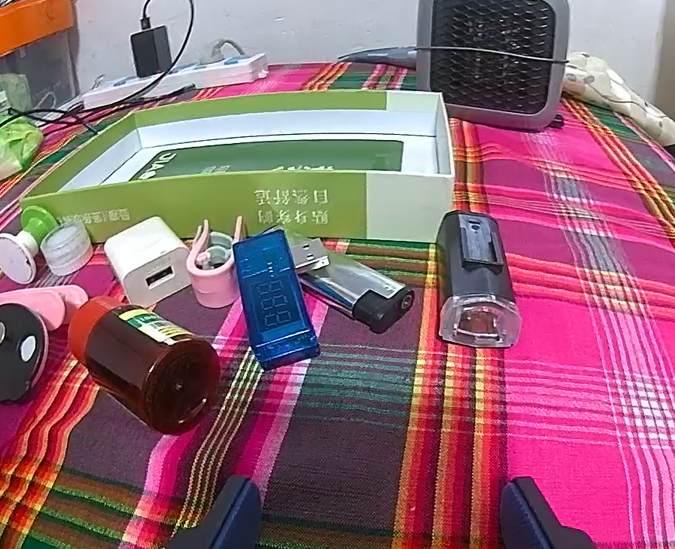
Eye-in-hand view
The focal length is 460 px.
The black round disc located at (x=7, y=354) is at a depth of 15.1 cm.
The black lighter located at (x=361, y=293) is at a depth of 17.0 cm.
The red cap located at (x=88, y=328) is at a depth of 13.8 cm.
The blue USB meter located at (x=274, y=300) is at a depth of 15.9 cm.
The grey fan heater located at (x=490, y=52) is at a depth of 31.0 cm.
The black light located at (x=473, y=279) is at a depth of 15.7 cm.
